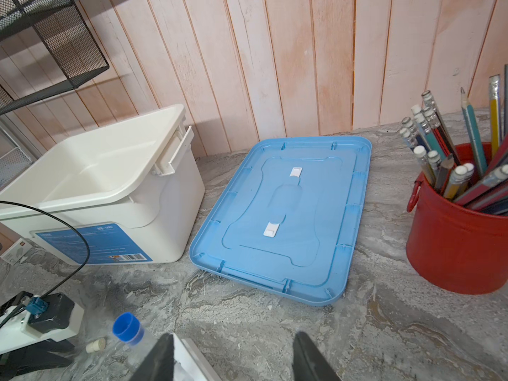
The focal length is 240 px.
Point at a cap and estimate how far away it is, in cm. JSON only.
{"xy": [127, 329], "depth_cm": 16.3}
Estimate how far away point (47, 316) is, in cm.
25.5
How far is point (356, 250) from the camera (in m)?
0.323
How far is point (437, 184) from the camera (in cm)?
20.5
